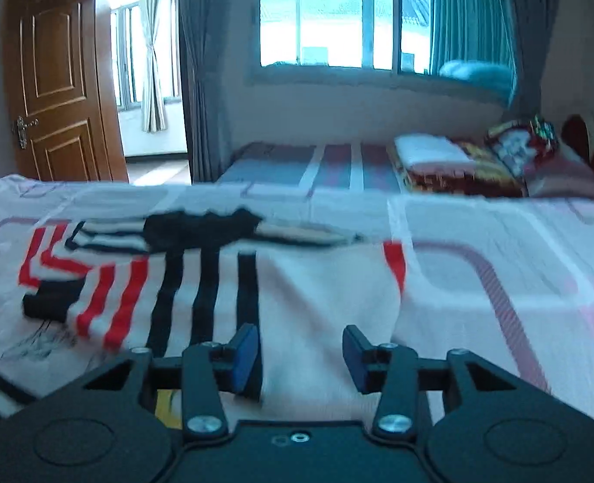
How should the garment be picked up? Pinch a raised fold of the fabric gently and lift slowly so it doesn't snag or slip.
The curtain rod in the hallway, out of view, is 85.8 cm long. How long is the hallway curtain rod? 85.8 cm
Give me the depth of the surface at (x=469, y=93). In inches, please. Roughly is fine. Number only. 63
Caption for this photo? A robot gripper faces clothing laid out on a bed in a bright room.
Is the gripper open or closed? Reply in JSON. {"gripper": "open"}
